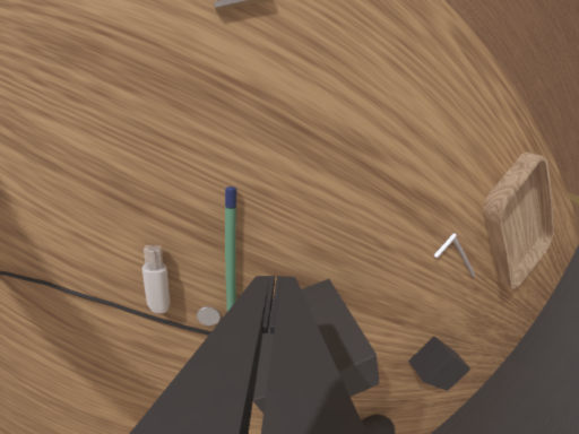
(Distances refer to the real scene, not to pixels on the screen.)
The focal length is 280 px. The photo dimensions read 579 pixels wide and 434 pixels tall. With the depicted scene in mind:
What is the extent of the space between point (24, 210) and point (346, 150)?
250 millimetres

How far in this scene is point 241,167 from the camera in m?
0.175

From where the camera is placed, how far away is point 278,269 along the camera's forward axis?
20.6cm

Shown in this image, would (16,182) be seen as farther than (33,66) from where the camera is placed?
Yes

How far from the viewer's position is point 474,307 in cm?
28.9

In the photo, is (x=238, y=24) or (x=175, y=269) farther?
(x=175, y=269)

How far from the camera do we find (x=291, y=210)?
192mm

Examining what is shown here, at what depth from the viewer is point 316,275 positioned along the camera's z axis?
215mm

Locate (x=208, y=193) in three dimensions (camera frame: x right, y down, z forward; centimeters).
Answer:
(-5.3, -1.5, 17.6)

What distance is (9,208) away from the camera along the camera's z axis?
142 mm

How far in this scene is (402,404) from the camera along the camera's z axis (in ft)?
1.108

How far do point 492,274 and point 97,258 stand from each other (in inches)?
16.03

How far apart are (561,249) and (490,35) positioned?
1412 mm

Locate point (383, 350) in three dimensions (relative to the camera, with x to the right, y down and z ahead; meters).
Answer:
(0.104, 0.147, 0.271)

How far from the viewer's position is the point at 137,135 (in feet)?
0.503

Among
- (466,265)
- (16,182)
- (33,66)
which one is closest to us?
(33,66)

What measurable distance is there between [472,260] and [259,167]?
24.3 centimetres
